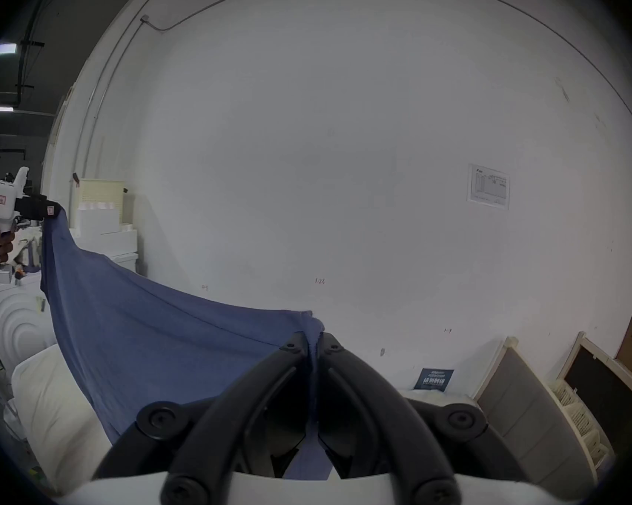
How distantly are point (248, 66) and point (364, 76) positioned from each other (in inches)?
26.13

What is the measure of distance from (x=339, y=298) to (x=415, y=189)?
0.55m

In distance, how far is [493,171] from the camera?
646 mm

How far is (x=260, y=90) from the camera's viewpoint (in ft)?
2.77

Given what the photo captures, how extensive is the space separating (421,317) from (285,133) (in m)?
1.01

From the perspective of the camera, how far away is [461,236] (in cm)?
73.0

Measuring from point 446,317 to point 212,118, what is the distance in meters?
1.56

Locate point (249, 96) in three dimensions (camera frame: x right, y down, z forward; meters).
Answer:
(-0.347, -0.808, 0.863)

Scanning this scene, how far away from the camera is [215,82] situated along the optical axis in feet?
2.95

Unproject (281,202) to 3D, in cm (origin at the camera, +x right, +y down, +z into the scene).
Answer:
(-15.1, -22.0, 89.8)

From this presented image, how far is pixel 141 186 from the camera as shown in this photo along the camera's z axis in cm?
117.0

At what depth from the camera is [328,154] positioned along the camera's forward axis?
0.82 m

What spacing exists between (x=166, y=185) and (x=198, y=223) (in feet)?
1.34

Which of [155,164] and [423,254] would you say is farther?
[155,164]

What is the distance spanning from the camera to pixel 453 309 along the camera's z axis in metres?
0.77

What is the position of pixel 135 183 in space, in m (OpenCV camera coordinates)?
(-1.417, -0.525, 1.193)

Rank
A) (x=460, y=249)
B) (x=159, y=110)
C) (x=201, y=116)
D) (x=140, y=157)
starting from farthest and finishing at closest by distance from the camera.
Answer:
(x=140, y=157)
(x=159, y=110)
(x=201, y=116)
(x=460, y=249)

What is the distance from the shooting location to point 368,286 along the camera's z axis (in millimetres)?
853

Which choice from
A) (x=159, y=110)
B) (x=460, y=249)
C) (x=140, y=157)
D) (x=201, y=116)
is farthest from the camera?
(x=140, y=157)

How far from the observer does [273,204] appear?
910mm

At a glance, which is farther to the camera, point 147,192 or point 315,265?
point 147,192

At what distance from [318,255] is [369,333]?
417 millimetres

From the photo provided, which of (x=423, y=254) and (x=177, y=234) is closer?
(x=423, y=254)
